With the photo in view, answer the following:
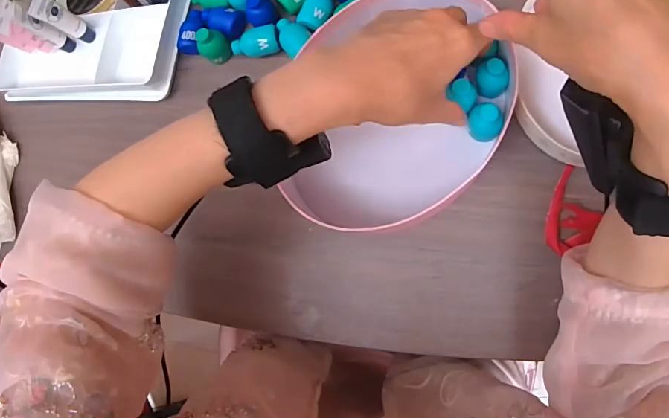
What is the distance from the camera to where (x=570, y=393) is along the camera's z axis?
24.5cm

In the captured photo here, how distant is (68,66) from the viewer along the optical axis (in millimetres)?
431

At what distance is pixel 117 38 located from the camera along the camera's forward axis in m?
0.413

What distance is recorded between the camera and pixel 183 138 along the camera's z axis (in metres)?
0.226

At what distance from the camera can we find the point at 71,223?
21.7cm

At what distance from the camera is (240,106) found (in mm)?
225

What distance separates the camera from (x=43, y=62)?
43.8 cm

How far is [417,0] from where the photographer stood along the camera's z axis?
12.31 inches

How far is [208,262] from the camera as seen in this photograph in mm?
392
